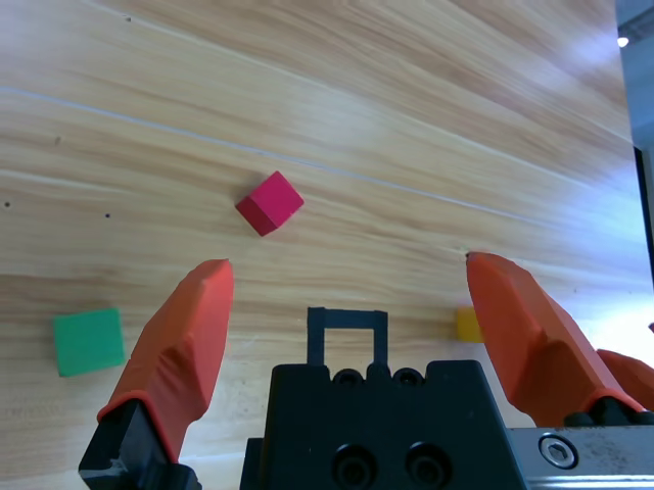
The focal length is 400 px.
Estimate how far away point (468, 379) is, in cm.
7.7
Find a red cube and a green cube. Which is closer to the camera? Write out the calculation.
Red cube: at (273, 201), depth ≈ 36.3 cm
Green cube: at (87, 337), depth ≈ 27.4 cm
Depths: 27.4 < 36.3
Answer: green cube
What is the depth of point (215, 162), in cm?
38.4
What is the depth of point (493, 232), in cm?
57.7
